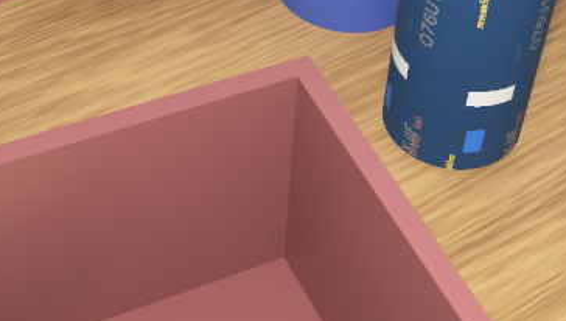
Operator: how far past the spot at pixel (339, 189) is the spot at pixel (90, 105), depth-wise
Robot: 16 centimeters
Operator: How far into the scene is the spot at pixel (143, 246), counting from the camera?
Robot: 53 centimeters
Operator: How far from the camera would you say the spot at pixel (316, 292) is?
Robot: 56 centimeters
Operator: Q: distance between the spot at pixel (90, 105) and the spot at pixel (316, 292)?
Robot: 17 centimeters
